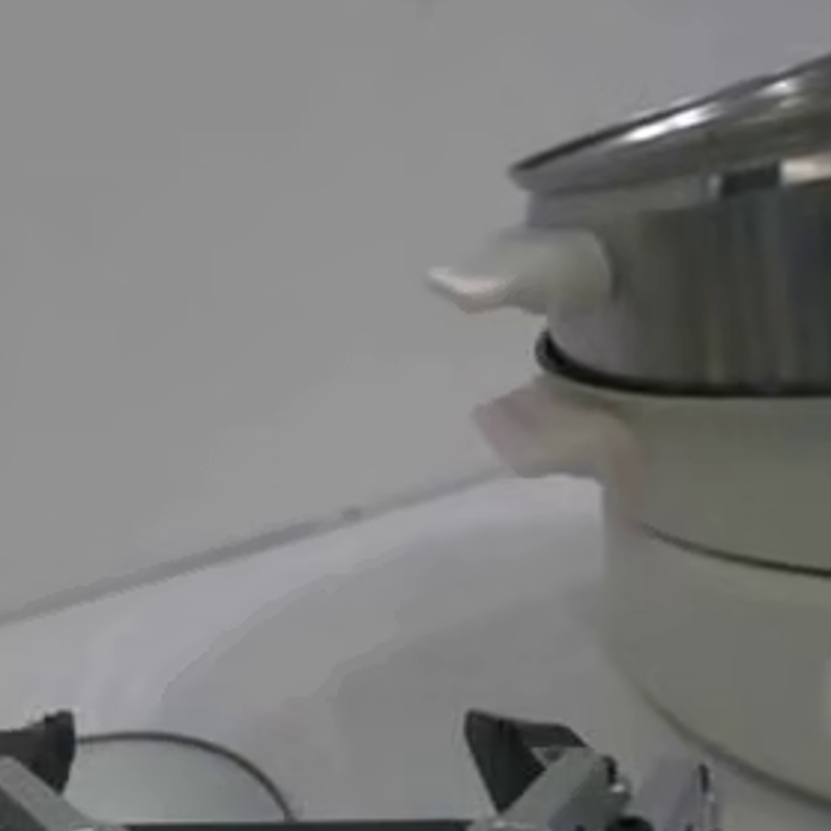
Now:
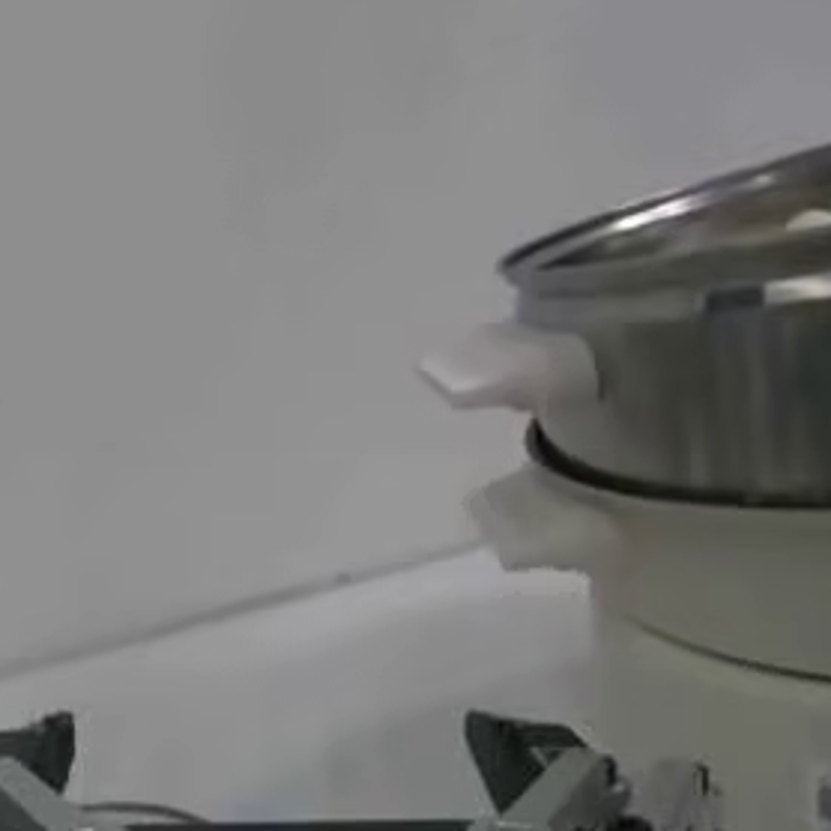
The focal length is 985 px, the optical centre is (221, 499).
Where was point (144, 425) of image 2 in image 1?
[147, 364]
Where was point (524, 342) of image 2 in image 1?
[536, 243]
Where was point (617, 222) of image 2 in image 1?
[631, 133]
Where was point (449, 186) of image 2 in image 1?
[454, 113]
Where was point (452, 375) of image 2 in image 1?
[463, 278]
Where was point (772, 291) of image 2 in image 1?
[790, 170]
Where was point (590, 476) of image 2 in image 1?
[602, 379]
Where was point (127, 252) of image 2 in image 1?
[126, 187]
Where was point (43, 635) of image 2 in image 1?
[49, 578]
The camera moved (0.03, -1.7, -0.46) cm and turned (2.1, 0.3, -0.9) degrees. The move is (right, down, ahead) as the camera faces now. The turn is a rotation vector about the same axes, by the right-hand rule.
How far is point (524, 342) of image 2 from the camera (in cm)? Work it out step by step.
Same point in image 1: (536, 243)
Lens distortion: small
With the camera's turn undone = (536, 243) rotated by (-2.1, -0.3, 0.9) degrees = (531, 286)
Shift in y = 286 - 342 = -56 px
Pixels from centre = 286 - 499 = -213 px
Depth = (focal length · move down - pixels from centre · move ahead) / shift = (985 · (-1.7) - (-213) · (-0.46)) / (-56) = (-1674.5 - 97.98) / (-56) = -1772.48 / (-56) = 31.7 cm
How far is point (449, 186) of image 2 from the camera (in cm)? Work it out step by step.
Same point in image 1: (454, 113)
Lens distortion: small
With the camera's turn undone = (454, 113) rotated by (-2.1, -0.3, 0.9) degrees = (451, 158)
Shift in y = 158 - 186 = -28 px
Pixels from centre = 158 - 499 = -341 px
Depth = (focal length · move down - pixels from centre · move ahead) / shift = (985 · (-1.7) - (-341) · (-0.46)) / (-28) = (-1674.5 - 156.86) / (-28) = -1831.36 / (-28) = 65.4 cm
